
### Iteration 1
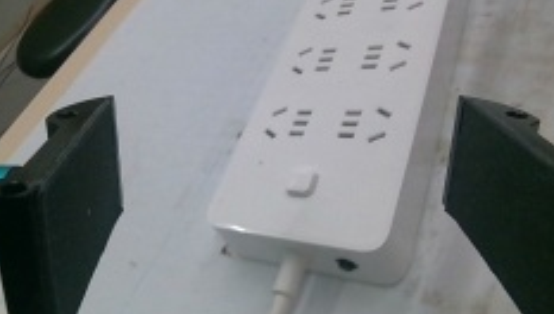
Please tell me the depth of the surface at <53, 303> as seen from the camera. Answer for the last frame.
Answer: Somewhere near 7.6 centimetres.
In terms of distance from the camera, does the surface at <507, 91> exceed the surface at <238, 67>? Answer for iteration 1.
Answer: no

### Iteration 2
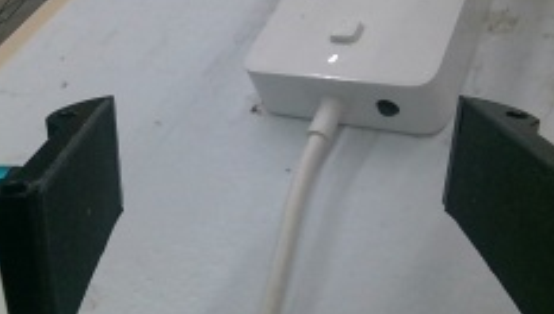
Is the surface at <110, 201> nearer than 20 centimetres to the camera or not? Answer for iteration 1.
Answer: yes
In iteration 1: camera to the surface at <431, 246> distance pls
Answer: Maybe 21.9 centimetres.
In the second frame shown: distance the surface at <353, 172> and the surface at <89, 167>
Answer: I'd say 13.9 centimetres.
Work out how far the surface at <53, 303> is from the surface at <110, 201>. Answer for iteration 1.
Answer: They're about 3.4 centimetres apart.
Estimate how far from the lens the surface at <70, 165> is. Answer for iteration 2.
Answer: Around 8.3 centimetres.
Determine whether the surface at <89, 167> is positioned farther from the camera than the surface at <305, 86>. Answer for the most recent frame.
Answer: no
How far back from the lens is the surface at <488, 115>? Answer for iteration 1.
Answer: About 10.1 centimetres.
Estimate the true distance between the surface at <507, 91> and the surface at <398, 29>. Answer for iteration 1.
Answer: That's roughly 5.9 centimetres.
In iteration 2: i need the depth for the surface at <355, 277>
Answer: About 18.8 centimetres from the camera.
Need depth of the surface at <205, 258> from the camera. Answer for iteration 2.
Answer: 21.4 centimetres, roughly.
